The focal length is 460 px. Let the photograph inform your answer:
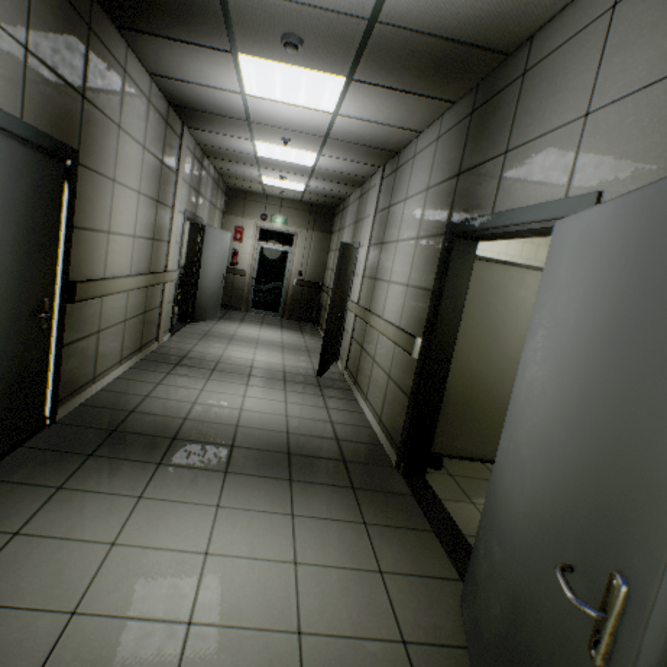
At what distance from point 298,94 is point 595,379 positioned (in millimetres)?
4272

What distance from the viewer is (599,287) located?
1.56 meters

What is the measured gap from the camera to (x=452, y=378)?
4093 mm

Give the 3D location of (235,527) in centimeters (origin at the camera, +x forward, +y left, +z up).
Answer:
(281, 61, -120)

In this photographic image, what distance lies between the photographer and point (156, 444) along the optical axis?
147 inches

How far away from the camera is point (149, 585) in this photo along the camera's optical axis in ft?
7.23

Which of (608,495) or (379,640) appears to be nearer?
(608,495)

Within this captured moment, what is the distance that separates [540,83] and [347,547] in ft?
9.93

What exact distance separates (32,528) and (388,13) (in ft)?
12.2

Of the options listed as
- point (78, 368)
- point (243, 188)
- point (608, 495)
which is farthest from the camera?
point (243, 188)

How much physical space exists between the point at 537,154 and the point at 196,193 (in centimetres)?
689

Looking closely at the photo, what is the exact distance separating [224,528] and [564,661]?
6.62ft

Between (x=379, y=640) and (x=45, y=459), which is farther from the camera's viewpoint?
(x=45, y=459)

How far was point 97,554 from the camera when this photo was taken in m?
2.34

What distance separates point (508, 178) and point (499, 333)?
1487 millimetres

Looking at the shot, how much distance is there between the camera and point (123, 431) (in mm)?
3854

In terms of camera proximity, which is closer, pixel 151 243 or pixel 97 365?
pixel 97 365

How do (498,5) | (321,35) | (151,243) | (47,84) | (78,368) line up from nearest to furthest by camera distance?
(498,5), (47,84), (321,35), (78,368), (151,243)

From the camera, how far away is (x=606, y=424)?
131 centimetres

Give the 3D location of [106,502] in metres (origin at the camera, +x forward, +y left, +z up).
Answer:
(2.80, 1.42, -1.05)

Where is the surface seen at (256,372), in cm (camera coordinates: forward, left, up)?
(666, 112, -57)

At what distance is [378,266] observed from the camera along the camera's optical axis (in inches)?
251

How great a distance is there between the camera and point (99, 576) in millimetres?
2192
